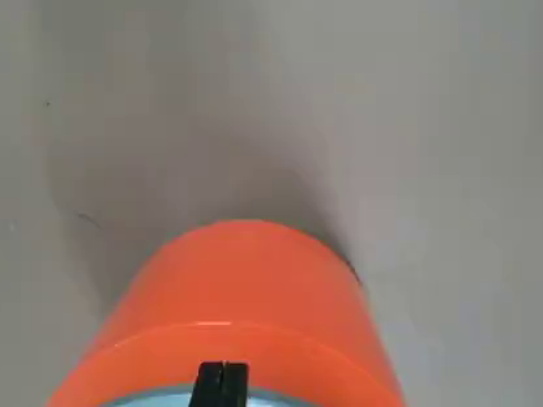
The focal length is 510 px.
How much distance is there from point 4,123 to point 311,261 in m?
0.23

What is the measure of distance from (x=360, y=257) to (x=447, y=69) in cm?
13.6

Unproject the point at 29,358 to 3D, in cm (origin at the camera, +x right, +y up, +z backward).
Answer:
(-18.3, -11.7, -37.0)

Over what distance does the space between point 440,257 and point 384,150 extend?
8.6cm

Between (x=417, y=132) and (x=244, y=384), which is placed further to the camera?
(x=417, y=132)

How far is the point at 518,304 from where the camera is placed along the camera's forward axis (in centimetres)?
36.6

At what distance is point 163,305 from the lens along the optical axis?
20.2 centimetres

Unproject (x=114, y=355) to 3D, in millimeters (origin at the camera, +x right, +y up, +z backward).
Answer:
(-56, -54, -176)

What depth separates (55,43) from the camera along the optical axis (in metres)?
0.33

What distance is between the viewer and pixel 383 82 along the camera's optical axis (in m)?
0.34

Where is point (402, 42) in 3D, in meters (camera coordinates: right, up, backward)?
(0.083, 0.102, -0.330)

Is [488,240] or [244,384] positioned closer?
[244,384]

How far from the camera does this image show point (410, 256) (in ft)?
1.17

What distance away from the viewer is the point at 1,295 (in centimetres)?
36.0

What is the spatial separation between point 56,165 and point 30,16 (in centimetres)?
9.6

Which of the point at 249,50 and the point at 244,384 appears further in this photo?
the point at 249,50

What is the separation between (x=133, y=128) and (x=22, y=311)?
0.526 feet

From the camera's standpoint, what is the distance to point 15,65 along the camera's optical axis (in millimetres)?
329

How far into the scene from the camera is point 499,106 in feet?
1.11

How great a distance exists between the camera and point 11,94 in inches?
13.09

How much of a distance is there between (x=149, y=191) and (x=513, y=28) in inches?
10.16
